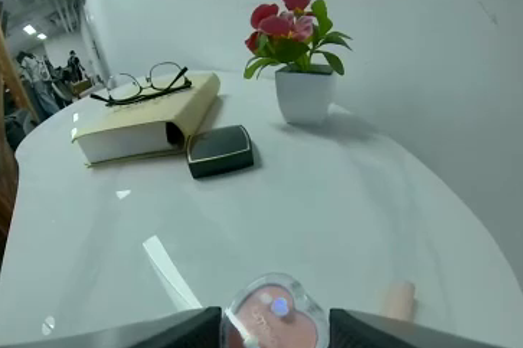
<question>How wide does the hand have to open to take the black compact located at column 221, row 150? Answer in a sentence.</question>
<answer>The true width of the black compact located at column 221, row 150 is 0.066 meters.</answer>
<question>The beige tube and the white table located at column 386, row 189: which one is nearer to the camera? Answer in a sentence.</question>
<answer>Of the beige tube and the white table, nearest the camera position is the beige tube.</answer>
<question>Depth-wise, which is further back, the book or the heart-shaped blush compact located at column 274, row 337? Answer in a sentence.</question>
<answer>Out of the book and the heart-shaped blush compact located at column 274, row 337, the one further from the camera is the book.</answer>
